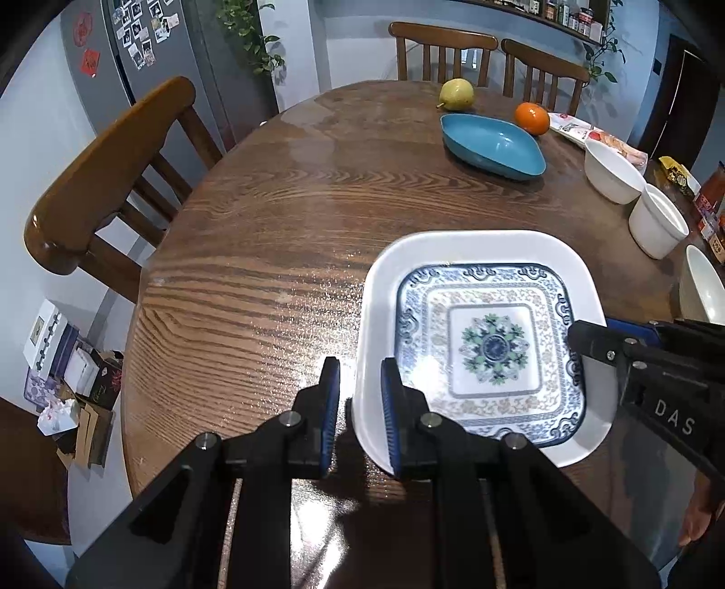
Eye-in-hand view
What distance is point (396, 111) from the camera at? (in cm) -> 36.0cm
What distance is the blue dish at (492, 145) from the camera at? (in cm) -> 29.0cm
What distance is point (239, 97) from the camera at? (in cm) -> 86.1cm
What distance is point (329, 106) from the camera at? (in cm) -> 38.5cm
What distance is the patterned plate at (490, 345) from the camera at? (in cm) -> 14.5cm
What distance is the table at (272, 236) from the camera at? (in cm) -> 22.3cm
